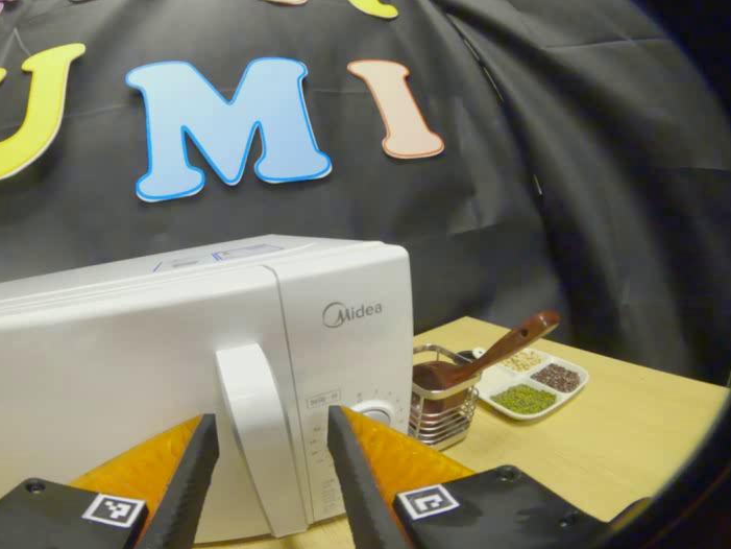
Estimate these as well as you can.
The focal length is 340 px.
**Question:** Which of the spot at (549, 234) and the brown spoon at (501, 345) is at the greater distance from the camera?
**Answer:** the spot at (549, 234)

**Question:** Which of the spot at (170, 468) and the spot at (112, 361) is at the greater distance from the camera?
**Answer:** the spot at (112, 361)

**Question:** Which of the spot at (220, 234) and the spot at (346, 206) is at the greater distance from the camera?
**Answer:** the spot at (346, 206)

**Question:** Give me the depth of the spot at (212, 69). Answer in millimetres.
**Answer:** 472 mm

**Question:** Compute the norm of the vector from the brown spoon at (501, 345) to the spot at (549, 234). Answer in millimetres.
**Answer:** 787 mm

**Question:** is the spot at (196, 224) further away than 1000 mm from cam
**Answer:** no

